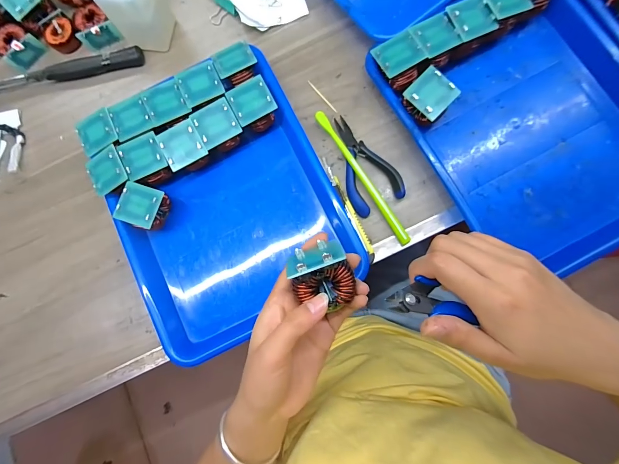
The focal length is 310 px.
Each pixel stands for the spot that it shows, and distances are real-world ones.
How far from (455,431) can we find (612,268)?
1473mm

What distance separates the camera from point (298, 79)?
40.7 cm

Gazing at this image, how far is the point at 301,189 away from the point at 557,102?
0.33 meters

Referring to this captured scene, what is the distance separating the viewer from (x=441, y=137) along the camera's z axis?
0.37m

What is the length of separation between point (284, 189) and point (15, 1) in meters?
0.44

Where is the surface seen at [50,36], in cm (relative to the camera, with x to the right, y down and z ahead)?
(-35.4, -26.7, 42.0)

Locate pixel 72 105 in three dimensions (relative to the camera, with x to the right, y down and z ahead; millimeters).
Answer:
(-335, -179, 436)

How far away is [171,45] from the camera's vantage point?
1.413 feet

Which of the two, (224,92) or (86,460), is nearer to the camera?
(224,92)

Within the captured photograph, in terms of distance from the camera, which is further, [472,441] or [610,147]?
[610,147]

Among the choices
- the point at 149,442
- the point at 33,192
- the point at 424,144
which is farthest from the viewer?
the point at 149,442

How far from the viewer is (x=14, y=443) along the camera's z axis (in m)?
1.10

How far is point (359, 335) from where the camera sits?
16.27 inches

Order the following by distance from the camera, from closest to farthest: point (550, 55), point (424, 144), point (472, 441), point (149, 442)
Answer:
1. point (472, 441)
2. point (424, 144)
3. point (550, 55)
4. point (149, 442)

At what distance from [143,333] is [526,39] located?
0.60 meters

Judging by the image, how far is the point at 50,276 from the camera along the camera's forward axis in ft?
1.30

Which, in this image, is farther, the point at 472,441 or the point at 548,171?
the point at 548,171

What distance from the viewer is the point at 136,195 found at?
1.157 ft

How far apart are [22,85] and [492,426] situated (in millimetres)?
700

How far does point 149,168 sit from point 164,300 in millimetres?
156

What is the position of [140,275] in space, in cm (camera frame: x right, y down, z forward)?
(-19.9, 5.1, 36.3)

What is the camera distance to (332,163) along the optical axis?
1.263 ft

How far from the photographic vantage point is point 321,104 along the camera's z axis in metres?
0.40
